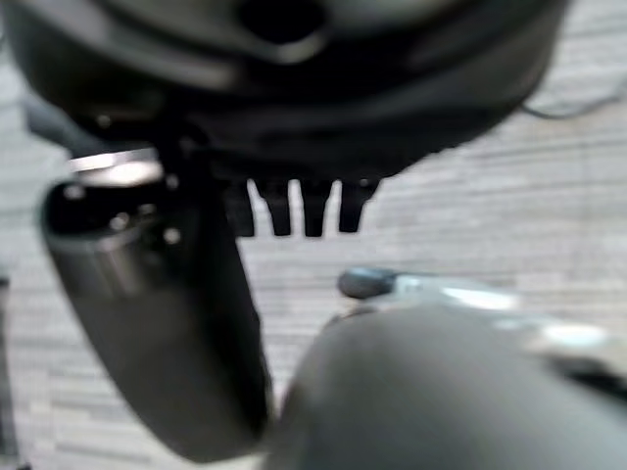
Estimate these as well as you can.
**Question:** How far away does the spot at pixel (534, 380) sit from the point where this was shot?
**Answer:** Approx. 8.8 centimetres.

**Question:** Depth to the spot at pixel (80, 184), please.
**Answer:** Approx. 5.8 centimetres.

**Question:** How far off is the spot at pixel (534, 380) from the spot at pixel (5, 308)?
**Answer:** Approx. 113.1 centimetres.

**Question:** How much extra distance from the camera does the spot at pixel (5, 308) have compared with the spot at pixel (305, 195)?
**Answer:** Approx. 65.6 centimetres.

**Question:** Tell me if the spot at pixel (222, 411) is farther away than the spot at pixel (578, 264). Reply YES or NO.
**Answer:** NO.

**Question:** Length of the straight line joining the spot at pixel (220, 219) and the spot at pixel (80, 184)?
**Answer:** Approx. 2.7 centimetres.

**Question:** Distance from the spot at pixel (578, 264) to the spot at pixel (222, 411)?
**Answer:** Approx. 67.3 centimetres.

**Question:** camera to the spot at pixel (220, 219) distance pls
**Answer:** Approx. 6.9 centimetres.

